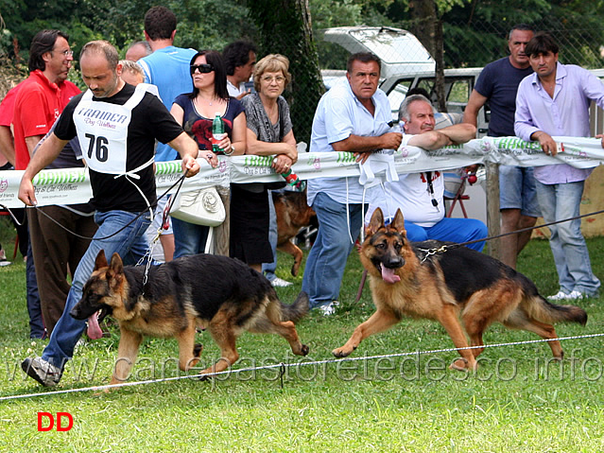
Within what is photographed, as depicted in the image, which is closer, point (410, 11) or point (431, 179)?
point (431, 179)

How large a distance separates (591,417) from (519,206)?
29.2 feet

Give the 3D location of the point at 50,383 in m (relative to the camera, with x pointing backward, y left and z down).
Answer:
(-10.80, 1.58, 0.99)

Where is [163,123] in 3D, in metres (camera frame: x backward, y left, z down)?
(-10.77, 0.87, -0.65)

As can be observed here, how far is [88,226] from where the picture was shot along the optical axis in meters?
14.1

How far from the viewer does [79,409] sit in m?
9.95

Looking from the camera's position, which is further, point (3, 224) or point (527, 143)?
point (3, 224)

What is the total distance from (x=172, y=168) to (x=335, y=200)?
2.22m

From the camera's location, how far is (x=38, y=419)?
31.2ft

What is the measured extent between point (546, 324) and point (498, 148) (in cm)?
472

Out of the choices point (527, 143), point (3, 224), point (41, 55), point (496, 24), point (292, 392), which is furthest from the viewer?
point (496, 24)

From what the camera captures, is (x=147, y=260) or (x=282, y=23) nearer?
(x=147, y=260)

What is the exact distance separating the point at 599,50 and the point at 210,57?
94.7 ft

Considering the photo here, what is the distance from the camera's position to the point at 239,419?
915cm

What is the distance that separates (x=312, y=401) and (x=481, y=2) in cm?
4304

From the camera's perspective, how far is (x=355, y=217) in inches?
638

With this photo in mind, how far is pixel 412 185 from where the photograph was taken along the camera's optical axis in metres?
15.6

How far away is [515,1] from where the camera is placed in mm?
51127

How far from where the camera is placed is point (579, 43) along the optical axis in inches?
1416

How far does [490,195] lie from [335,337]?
12.9 feet

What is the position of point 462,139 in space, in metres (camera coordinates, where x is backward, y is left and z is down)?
(-16.56, -1.55, -0.84)

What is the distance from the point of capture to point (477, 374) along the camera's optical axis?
11.2 meters

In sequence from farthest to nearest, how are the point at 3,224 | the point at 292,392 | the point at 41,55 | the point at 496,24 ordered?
the point at 496,24 > the point at 3,224 > the point at 41,55 > the point at 292,392
